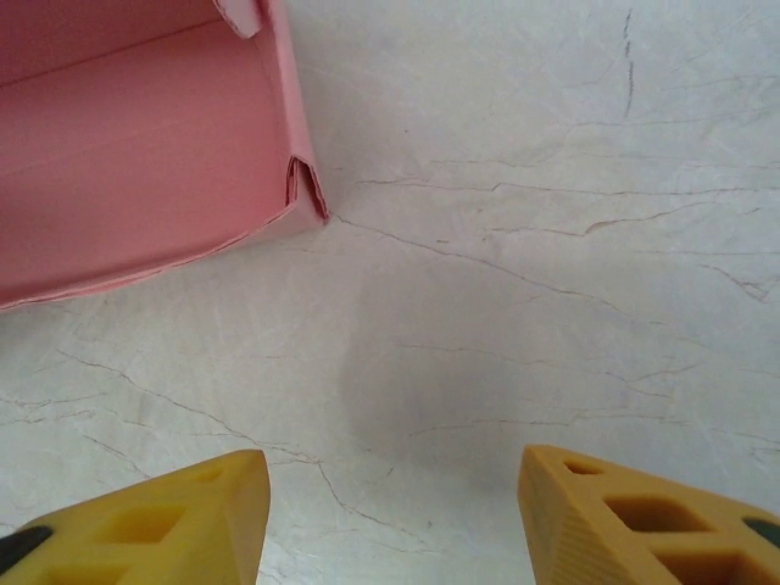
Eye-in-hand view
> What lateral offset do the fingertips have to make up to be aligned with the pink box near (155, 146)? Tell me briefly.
0.093 meters to the left to line up with the pink box near (155, 146).
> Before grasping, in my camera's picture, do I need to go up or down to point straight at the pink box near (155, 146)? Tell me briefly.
Camera frame says up.
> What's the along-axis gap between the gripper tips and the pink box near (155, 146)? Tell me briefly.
Looks like 0.127 meters.
